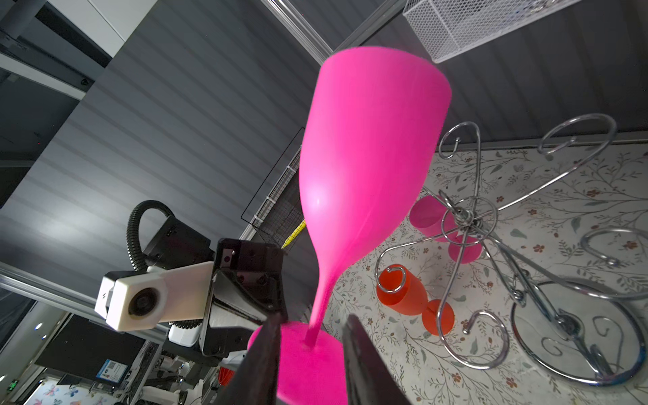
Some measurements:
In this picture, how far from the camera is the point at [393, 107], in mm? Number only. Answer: 107
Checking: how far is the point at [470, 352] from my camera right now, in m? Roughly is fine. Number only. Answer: 0.44
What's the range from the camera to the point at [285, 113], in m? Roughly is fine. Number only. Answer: 0.79
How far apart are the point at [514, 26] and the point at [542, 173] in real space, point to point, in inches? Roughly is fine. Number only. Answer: 14
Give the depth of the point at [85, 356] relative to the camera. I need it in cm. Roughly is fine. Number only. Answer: 71
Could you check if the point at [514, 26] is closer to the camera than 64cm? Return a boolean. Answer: True
